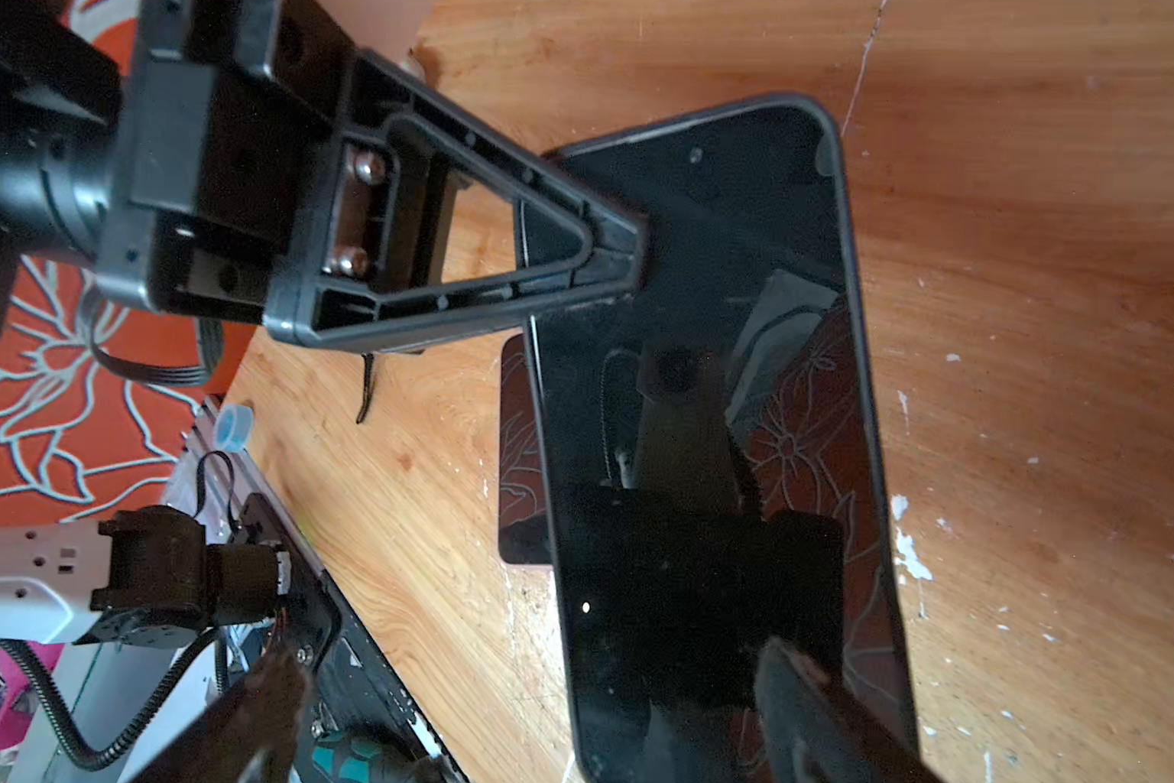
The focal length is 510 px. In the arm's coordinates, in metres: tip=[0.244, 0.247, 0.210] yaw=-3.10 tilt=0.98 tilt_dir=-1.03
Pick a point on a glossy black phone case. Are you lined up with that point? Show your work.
Glossy black phone case: pixel (689, 326)
Where the gripper would land if lowered straight down: (626, 650)
Error right in the picture: about 0.027 m
Error up in the picture: about 0.068 m
Picture right, in the arm's axes = (cos(yaw), sin(yaw)) = (cos(-3.10), sin(-3.10)) = (-0.999, -0.042)
Picture up, in the arm's axes = (-sin(yaw), cos(yaw)) = (0.042, -0.999)
Move = error right * picture right + error up * picture up = 0.027 * (-0.999, -0.042) + 0.068 * (0.042, -0.999) = (-0.024, -0.069) m
New position = tip + move = (0.244, 0.247) + (-0.024, -0.069) = (0.220, 0.178) m
Length of the move = sqrt((-0.024)^2 + (-0.069)^2) = 0.073 m
Lined up (within 0.02 m)? 0.073 >= 0.02, so no
